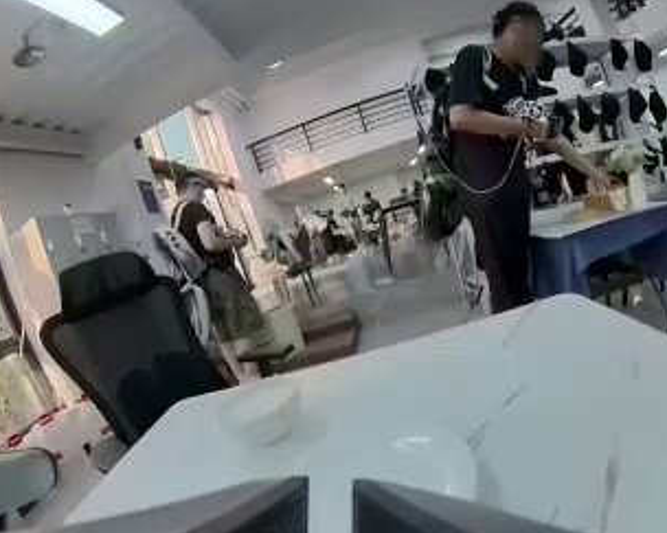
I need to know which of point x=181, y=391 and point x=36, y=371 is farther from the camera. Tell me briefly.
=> The more distant is point x=36, y=371.
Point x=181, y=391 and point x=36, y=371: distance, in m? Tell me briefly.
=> Roughly 2.34 metres.
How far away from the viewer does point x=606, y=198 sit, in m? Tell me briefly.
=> Depth: 1.37 metres.
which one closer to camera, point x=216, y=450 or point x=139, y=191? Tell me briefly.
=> point x=216, y=450
